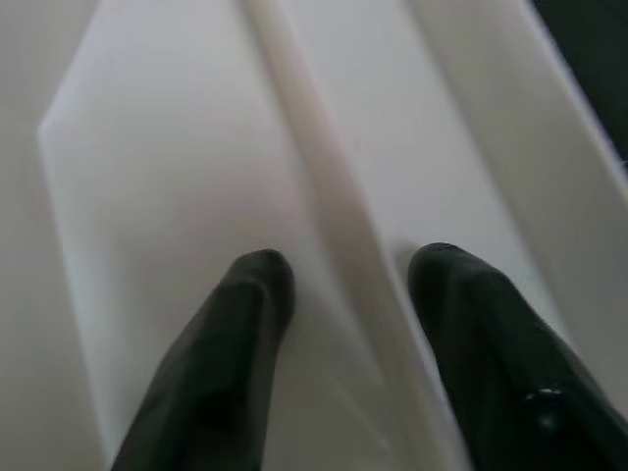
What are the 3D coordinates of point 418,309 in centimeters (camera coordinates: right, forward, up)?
(2.4, 9.4, -1.7)

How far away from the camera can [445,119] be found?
0.386 ft

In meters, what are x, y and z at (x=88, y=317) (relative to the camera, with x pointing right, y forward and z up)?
(-0.064, 0.108, -0.022)

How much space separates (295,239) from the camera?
0.108 meters

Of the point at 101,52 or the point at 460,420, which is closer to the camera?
the point at 460,420

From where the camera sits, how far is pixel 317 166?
11.4cm

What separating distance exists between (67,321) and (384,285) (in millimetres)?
88

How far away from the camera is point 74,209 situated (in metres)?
0.117

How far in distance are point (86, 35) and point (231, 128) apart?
0.063 m

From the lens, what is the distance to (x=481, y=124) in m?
0.116

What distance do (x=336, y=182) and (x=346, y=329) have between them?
0.041m

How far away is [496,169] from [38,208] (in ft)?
0.441

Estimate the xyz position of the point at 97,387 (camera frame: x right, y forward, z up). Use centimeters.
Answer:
(-6.1, 10.8, -4.2)

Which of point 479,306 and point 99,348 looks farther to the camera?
point 99,348

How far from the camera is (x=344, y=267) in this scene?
10.4 centimetres

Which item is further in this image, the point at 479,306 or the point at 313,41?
the point at 313,41

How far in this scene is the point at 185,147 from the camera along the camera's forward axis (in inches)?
4.73

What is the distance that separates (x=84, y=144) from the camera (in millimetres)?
123

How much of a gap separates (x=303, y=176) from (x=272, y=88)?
0.032 metres

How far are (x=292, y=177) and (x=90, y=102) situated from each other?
0.236 ft

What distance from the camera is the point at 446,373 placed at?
7.6 centimetres
